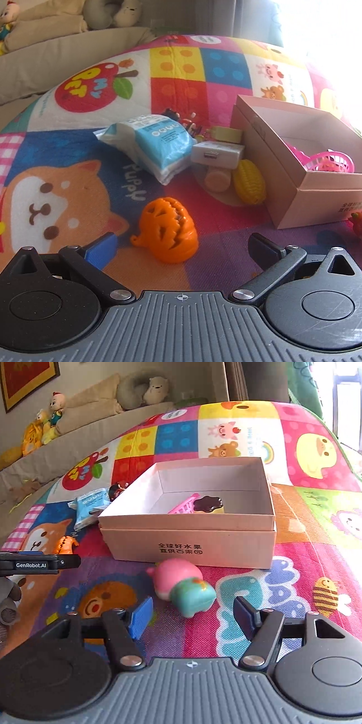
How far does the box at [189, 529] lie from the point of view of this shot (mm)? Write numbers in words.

Two hundred nine millimetres

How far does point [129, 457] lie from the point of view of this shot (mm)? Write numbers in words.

Four hundred fifty-two millimetres

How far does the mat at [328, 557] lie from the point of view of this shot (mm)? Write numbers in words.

Two hundred ten millimetres

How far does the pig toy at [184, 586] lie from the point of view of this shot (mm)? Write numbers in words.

One hundred seventy-three millimetres

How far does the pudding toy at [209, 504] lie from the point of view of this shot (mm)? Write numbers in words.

Two hundred fifty-eight millimetres

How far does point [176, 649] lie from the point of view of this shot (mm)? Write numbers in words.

One hundred sixty-four millimetres

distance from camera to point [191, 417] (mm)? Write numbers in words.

Four hundred fifty-two millimetres

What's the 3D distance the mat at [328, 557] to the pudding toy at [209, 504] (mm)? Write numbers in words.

One hundred sixty-eight millimetres

